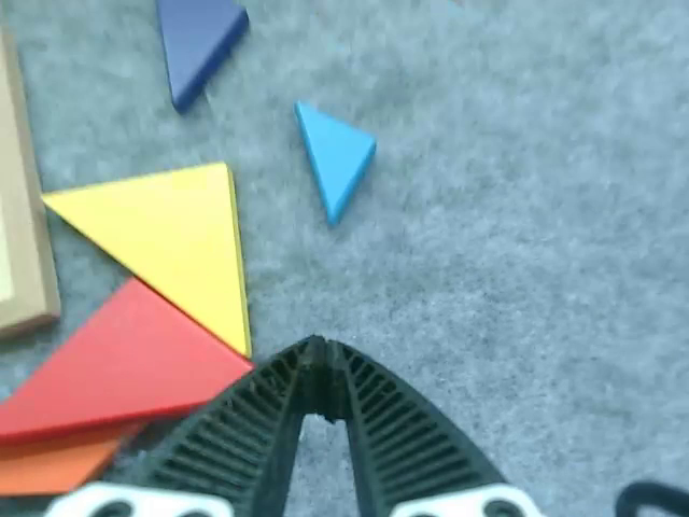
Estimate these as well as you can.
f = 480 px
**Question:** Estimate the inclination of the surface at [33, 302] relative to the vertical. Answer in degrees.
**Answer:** 89°

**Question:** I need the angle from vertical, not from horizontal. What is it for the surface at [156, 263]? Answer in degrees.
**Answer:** 89°

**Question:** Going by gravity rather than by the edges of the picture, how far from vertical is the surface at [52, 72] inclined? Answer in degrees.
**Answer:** 90°

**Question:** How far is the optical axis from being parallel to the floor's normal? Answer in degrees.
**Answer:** 14°

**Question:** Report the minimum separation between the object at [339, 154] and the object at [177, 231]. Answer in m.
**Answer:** 0.028 metres

